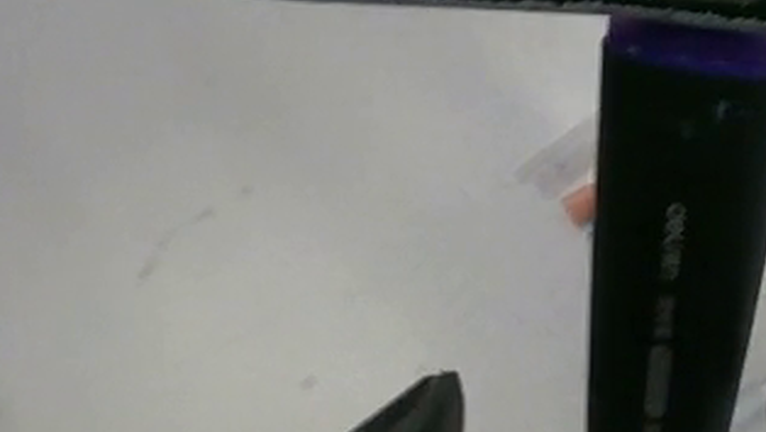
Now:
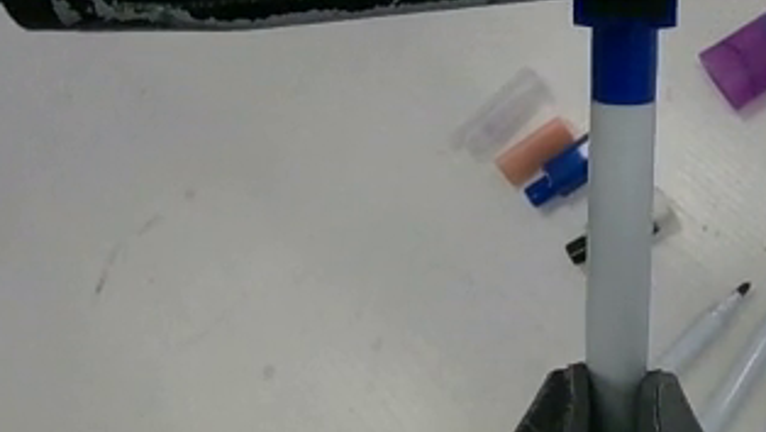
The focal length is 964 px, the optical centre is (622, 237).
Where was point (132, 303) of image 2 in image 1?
[178, 293]
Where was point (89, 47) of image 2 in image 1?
[161, 27]
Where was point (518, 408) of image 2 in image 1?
out of view
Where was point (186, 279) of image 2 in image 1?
[235, 276]
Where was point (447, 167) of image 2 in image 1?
[512, 198]
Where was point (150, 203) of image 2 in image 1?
[206, 194]
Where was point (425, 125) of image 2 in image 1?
[494, 153]
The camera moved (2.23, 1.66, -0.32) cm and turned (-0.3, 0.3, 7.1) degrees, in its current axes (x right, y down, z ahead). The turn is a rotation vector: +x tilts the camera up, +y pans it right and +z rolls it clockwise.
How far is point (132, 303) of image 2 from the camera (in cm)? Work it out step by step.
In image 1: (178, 293)
Lens distortion: small
Corrected for the turn = (178, 293) rotated by (0.3, -0.3, -7.1) degrees = (182, 343)
Parallax in x = 182 - 132 = 50 px
Pixels from centre = 182 - 622 = -440 px
Depth = (focal length · move right - pixels from centre · move ahead) / parallax = (964 · 2.23 - (-440) · (-0.32)) / 50 = (2149.72 - 140.8) / 50 = 2008.92 / 50 = 40.2 cm
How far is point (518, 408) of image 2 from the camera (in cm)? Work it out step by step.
In image 1: out of view, so can't triangulate
Estimated depth ≈ 34.7 cm
